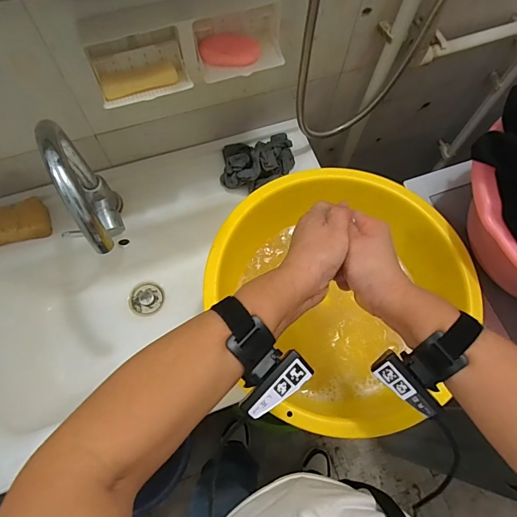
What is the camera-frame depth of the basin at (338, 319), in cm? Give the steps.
Edges: (203, 303), (483, 303)
Real span across the line of sight: about 42.9 cm
Apparent span = 483 - 203 = 280 px
Focal length: about 380 px
Depth = focal length * real span / apparent span = 380 * 42.9 / 280 = 58.2 cm
